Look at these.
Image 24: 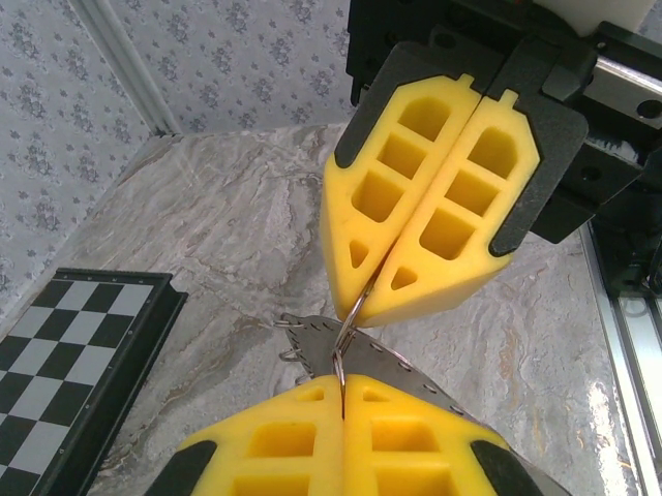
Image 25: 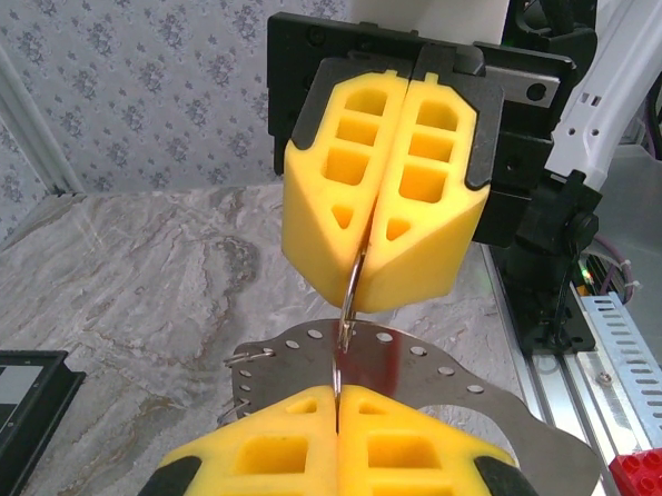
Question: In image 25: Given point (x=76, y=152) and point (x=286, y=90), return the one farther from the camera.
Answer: Point (x=76, y=152).

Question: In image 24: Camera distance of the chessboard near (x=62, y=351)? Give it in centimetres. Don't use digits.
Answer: Forty-three centimetres.

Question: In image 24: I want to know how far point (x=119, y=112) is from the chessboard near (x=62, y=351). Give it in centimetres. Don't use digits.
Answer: Fifty-two centimetres.

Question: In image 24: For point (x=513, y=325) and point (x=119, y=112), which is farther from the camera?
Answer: Point (x=119, y=112).

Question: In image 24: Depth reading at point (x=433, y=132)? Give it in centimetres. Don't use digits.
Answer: Eleven centimetres.

